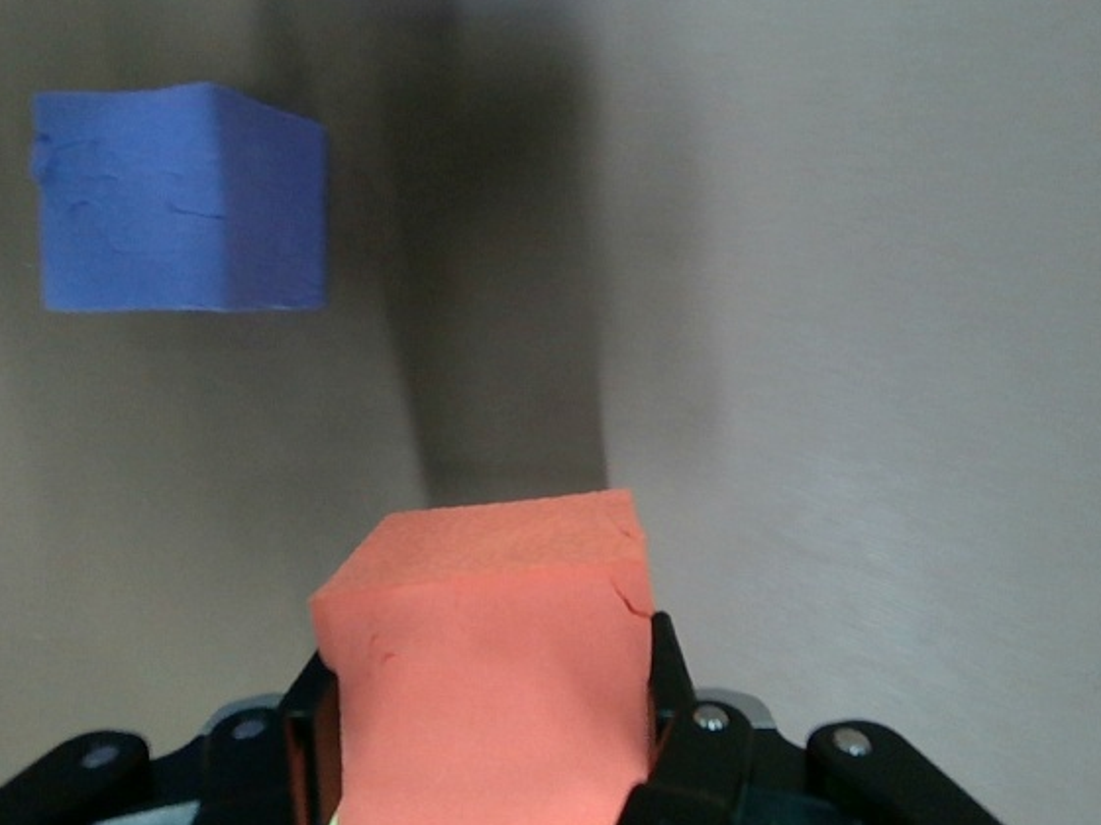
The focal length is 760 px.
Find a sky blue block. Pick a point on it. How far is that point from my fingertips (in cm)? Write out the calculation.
Where the fingertips would meet: at (503, 643), depth ~ 16.4 cm
Sky blue block: at (185, 195), depth ~ 20.5 cm
Forward = object depth - fingertip depth = 20.5 - 16.4 = 4.1 cm
Right of the fingertips ~ -8.9 cm
Down from the fingertips ~ -10.6 cm
Distance = sqrt(forward**2 + right**2 + down**2) = sqrt(4.1**2 + (-8.9)**2 + (-10.6)**2) = 14.4 cm
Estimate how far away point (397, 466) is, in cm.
26.3
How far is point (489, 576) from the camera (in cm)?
13.2
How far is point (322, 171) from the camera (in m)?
0.255
